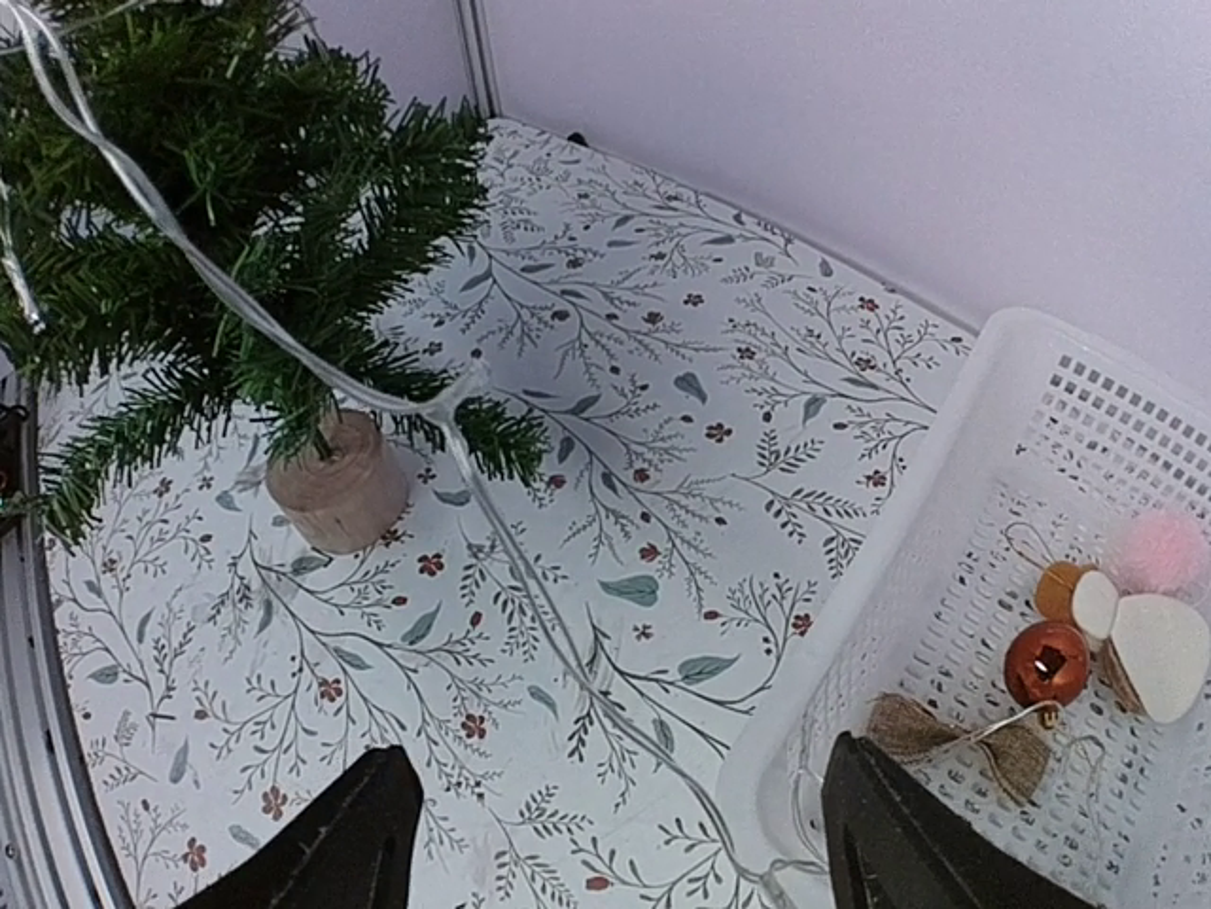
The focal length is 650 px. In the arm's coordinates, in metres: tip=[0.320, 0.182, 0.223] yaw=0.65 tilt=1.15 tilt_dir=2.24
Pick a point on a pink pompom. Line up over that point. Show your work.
Pink pompom: pixel (1162, 553)
Spot straight below the gripper: (646, 864)
Offset right in the image ≈ 0.316 m
Offset up in the image ≈ 0.108 m
Image right, in the arm's axes = (cos(yaw), sin(yaw)) = (cos(0.65), sin(0.65)) = (0.796, 0.605)
Image up, in the arm's axes = (-sin(yaw), cos(yaw)) = (-0.605, 0.796)
Move = offset right · image right + offset up · image up = 0.316 · (0.796, 0.605) + 0.108 · (-0.605, 0.796) = (0.186, 0.277) m
New position = tip + move = (0.320, 0.182) + (0.186, 0.277) = (0.506, 0.459) m
Length of the move = √(0.186² + 0.277²) = 0.334 m
Lined up before the move (within 0.02 m)? 0.334 ≥ 0.02, so no
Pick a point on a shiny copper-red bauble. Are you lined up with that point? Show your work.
Shiny copper-red bauble: pixel (1049, 654)
Spot straight below the gripper: (646, 864)
Offset right in the image ≈ 0.206 m
Offset up in the image ≈ 0.066 m
Image right, in the arm's axes = (cos(yaw), sin(yaw)) = (cos(0.65), sin(0.65)) = (0.796, 0.605)
Image up, in the arm's axes = (-sin(yaw), cos(yaw)) = (-0.605, 0.796)
Move = offset right · image right + offset up · image up = 0.206 · (0.796, 0.605) + 0.066 · (-0.605, 0.796) = (0.124, 0.177) m
New position = tip + move = (0.320, 0.182) + (0.124, 0.177) = (0.444, 0.359) m
Length of the move = √(0.124² + 0.177²) = 0.216 m
Lined up (within 0.02 m)? 0.216 ≥ 0.02, so no
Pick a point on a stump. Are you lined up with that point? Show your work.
Stump: pixel (343, 500)
Spot straight below the gripper: (646, 864)
Offset right in the image ≈ -0.162 m
Offset up in the image ≈ 0.186 m
Image right, in the arm's axes = (cos(yaw), sin(yaw)) = (cos(0.65), sin(0.65)) = (0.796, 0.605)
Image up, in the arm's axes = (-sin(yaw), cos(yaw)) = (-0.605, 0.796)
Move = offset right · image right + offset up · image up = -0.162 · (0.796, 0.605) + 0.186 · (-0.605, 0.796) = (-0.241, 0.050) m
New position = tip + move = (0.320, 0.182) + (-0.241, 0.050) = (0.079, 0.232) m
Length of the move = √((-0.241)² + 0.050²) = 0.246 m
Lined up (within 0.02 m)? 0.246 ≥ 0.02, so no
